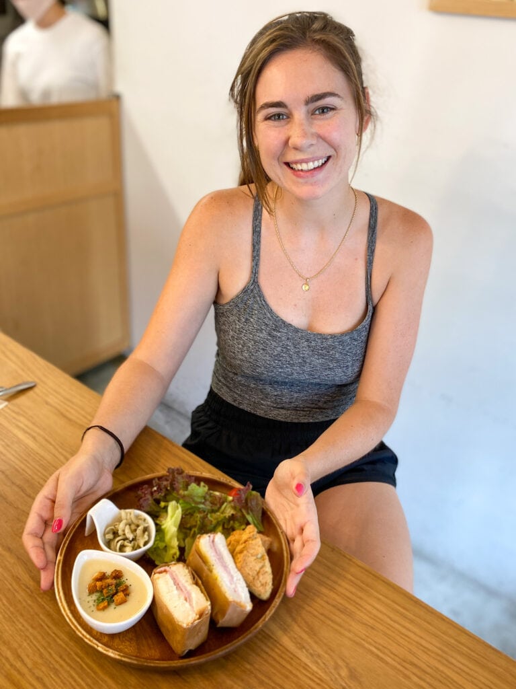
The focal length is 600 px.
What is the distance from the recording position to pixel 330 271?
1.28 meters

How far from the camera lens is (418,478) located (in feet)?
6.61

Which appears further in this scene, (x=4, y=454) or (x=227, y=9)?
(x=227, y=9)

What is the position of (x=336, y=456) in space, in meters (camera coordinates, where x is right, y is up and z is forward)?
(0.14, -0.20, 1.08)

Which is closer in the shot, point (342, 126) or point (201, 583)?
point (201, 583)

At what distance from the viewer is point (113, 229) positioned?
8.75 ft

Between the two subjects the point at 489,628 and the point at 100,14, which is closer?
the point at 489,628

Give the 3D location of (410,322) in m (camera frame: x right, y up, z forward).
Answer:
(0.32, 0.05, 1.24)

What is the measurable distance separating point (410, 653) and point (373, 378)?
55cm

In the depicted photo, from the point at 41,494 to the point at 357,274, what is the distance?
2.46 feet

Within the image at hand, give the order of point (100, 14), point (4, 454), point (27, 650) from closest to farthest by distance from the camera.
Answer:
1. point (27, 650)
2. point (4, 454)
3. point (100, 14)

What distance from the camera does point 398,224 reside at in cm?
128

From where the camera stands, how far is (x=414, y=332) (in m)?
1.25

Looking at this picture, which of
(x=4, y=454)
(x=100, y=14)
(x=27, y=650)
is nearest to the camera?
(x=27, y=650)

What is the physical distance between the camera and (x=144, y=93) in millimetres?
2324

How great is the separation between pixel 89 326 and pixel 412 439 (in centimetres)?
157

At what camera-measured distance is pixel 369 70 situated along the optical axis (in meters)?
1.64

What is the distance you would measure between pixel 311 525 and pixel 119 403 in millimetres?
423

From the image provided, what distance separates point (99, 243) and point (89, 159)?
36 cm

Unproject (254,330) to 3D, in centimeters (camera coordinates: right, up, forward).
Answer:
(-1, 3, 127)

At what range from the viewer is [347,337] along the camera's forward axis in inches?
48.9

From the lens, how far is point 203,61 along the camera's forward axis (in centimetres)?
207

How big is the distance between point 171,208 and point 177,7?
713 millimetres
